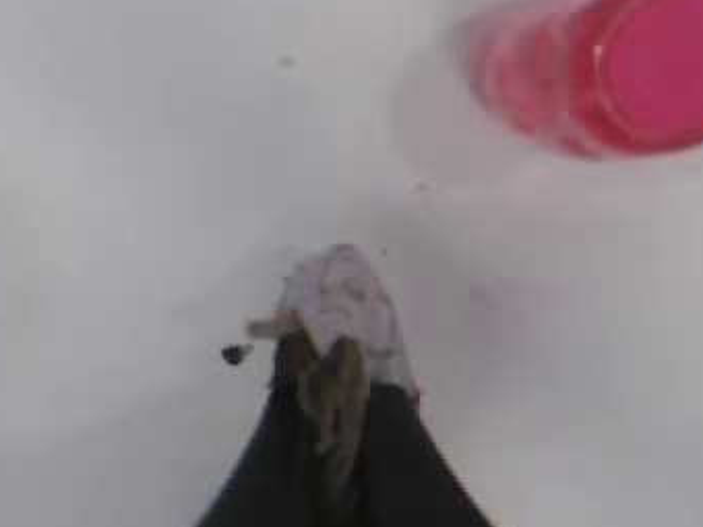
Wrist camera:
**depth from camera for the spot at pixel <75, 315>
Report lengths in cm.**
around 13.4 cm

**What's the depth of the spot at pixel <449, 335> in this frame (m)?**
around 0.140 m

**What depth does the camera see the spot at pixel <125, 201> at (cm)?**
around 13.1 cm

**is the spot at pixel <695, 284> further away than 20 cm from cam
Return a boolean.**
false

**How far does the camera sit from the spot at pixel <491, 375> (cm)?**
around 14.2 cm

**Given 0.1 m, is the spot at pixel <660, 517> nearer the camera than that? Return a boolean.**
false

